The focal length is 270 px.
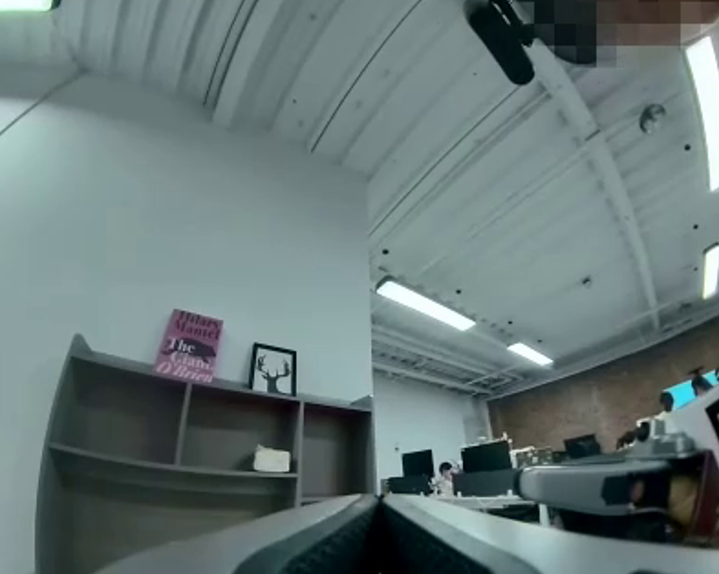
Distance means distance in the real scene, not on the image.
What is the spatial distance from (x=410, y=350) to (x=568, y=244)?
225.1 centimetres

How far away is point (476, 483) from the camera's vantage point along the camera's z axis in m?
2.075

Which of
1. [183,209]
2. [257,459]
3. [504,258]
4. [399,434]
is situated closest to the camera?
[257,459]

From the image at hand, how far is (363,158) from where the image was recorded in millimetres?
1850

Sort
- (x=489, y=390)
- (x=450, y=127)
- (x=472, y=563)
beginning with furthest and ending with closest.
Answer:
1. (x=489, y=390)
2. (x=450, y=127)
3. (x=472, y=563)

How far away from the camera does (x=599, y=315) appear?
10.264 feet

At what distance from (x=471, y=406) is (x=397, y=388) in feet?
6.053

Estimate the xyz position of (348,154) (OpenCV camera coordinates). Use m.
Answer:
(-0.076, -0.887, 1.827)

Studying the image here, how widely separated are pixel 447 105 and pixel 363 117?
19.89 inches

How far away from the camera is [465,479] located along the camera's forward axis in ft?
7.172

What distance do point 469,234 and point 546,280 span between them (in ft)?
4.000

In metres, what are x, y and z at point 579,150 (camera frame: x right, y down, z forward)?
(1.397, -0.977, 1.499)

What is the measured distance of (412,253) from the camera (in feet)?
8.260

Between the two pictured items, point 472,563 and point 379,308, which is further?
point 379,308

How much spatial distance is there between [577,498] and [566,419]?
525.9 centimetres

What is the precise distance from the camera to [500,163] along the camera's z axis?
5.953 ft

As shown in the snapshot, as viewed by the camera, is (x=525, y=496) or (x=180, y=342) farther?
(x=180, y=342)

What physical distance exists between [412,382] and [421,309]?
2356mm

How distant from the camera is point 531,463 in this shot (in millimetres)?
1887

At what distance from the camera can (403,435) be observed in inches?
143.13

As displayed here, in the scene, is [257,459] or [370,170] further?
[370,170]

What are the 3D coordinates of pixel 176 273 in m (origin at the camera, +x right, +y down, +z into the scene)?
(-0.622, -0.071, 0.868)

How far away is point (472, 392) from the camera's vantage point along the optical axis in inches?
184.20
